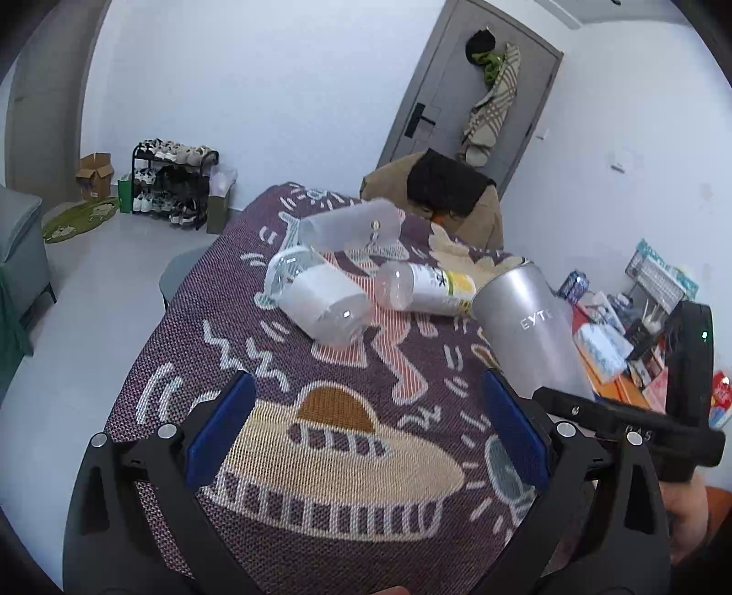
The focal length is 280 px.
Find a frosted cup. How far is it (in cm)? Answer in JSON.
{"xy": [349, 226], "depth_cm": 41.1}
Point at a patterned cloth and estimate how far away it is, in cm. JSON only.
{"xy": [330, 457], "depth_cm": 18.5}
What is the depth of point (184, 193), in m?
1.46
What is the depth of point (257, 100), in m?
1.33
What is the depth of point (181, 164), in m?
1.33
